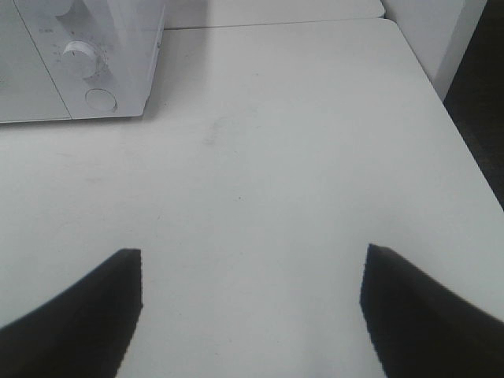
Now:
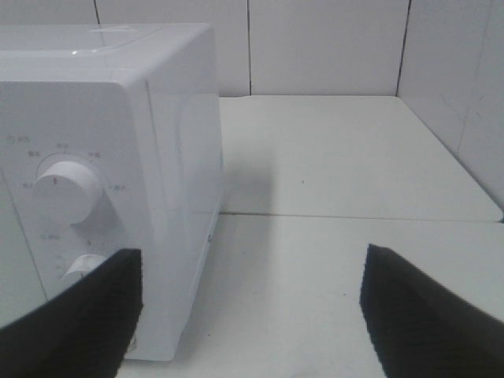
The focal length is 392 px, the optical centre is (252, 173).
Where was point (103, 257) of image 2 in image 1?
[84, 42]
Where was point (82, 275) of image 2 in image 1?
[73, 53]
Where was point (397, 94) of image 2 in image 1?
out of view
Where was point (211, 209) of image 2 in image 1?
[156, 21]
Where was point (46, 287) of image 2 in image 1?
[49, 68]
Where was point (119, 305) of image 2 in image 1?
on the gripper
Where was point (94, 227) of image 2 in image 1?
[74, 20]
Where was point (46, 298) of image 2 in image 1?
[51, 77]
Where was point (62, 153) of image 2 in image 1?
out of view
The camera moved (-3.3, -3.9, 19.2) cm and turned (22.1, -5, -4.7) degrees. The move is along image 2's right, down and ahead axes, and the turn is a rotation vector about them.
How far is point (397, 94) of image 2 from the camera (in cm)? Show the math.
Same point in image 1: out of view, so can't triangulate
Estimated depth ≈ 105.6 cm
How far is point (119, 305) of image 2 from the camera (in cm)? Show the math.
Same point in image 1: it moves with the camera, so can't triangulate
Estimated depth ≈ 10.0 cm
